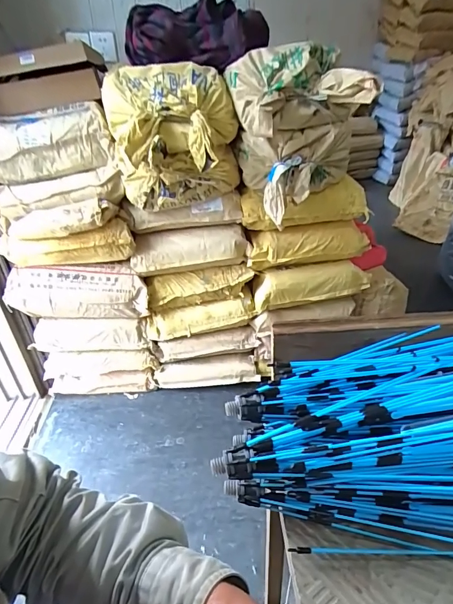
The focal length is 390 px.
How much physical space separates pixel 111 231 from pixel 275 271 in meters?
0.569

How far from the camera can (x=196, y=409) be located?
1474 millimetres

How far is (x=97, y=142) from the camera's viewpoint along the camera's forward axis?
1.206 metres

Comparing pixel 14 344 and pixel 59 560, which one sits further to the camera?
pixel 14 344

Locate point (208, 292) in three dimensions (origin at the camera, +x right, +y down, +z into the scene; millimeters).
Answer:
(-62, -28, 1414)

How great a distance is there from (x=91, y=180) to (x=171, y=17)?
0.497m

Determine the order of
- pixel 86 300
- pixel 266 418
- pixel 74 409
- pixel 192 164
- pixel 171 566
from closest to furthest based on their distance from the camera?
pixel 171 566, pixel 266 418, pixel 192 164, pixel 86 300, pixel 74 409

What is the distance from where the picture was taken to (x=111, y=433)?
1.418 meters

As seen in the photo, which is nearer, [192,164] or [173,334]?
[192,164]

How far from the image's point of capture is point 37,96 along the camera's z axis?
1260 millimetres

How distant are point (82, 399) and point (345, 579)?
1420 millimetres

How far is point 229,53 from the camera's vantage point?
46.57 inches

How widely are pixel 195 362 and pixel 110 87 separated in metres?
0.932

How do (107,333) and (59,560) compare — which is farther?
(107,333)

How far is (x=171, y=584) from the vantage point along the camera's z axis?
0.252 metres

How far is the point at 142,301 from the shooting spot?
54.07 inches

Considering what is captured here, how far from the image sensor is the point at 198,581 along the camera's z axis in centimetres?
24.8

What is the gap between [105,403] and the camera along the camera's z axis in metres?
1.509

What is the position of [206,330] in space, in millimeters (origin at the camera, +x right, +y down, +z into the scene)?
(-75, 113, 1458)

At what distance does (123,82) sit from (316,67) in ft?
1.758

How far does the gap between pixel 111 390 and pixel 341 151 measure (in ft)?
3.912

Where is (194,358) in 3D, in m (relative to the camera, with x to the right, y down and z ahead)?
(-0.124, 0.230, 1.529)

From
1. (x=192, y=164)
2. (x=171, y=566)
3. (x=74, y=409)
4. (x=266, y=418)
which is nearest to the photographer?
(x=171, y=566)
